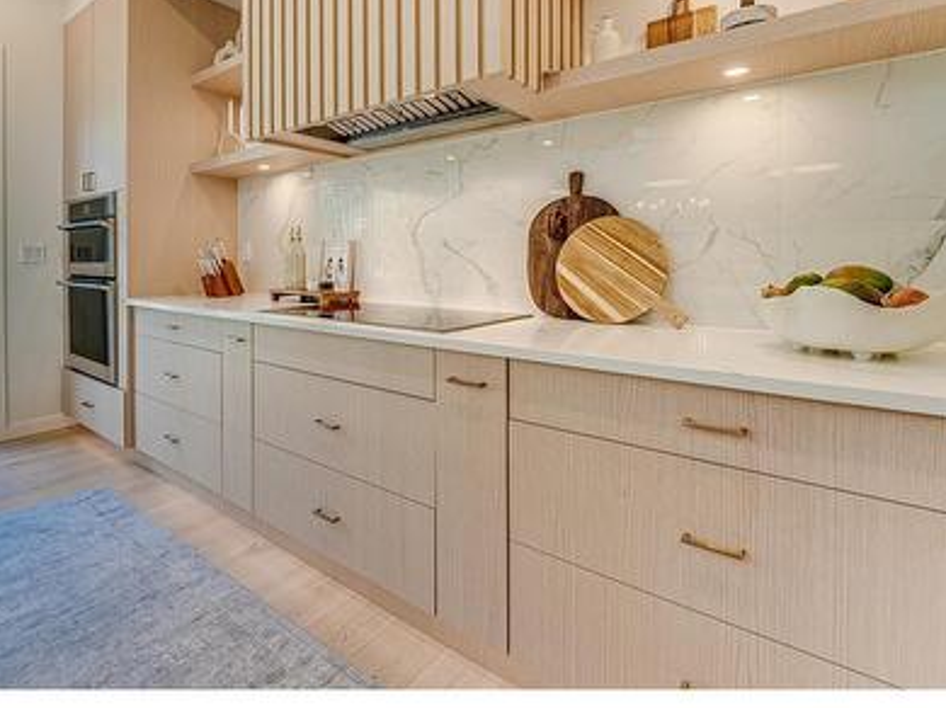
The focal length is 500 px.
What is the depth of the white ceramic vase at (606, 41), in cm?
151.2
